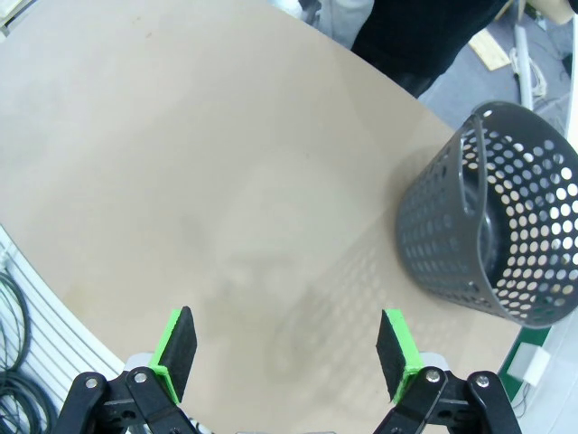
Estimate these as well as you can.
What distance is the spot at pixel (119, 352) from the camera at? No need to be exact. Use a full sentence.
The camera is separated from the spot at pixel (119, 352) by 38cm.
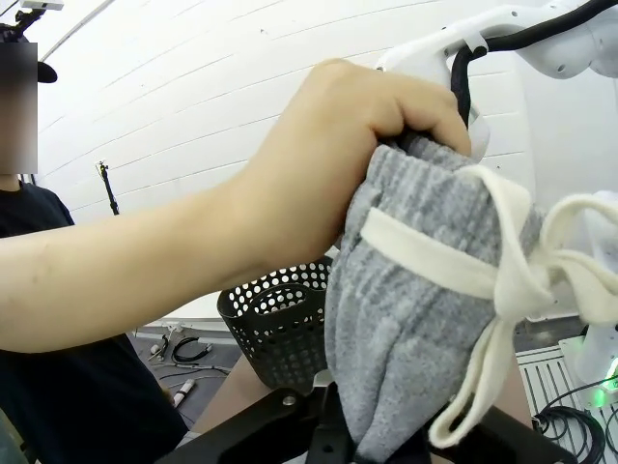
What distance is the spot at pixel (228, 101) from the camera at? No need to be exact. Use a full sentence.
The camera is separated from the spot at pixel (228, 101) by 170cm.
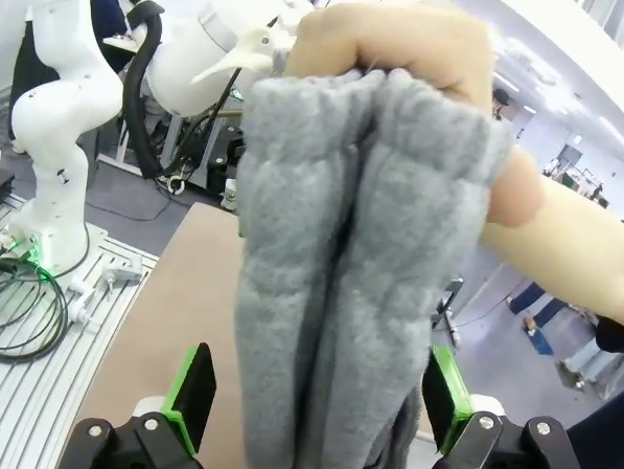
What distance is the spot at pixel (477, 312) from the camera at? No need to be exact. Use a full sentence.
The camera is separated from the spot at pixel (477, 312) by 282cm.
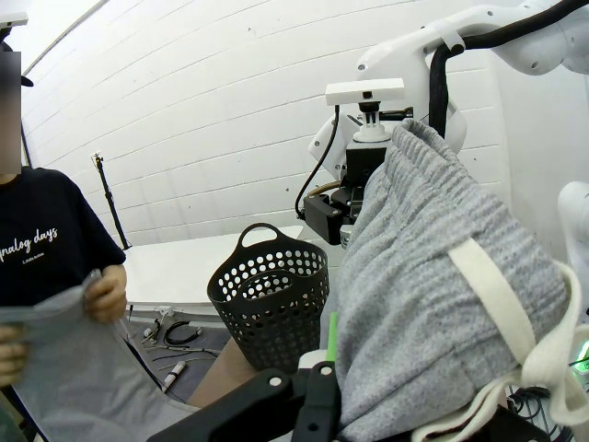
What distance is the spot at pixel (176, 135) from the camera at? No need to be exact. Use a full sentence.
The camera is separated from the spot at pixel (176, 135) by 182cm.
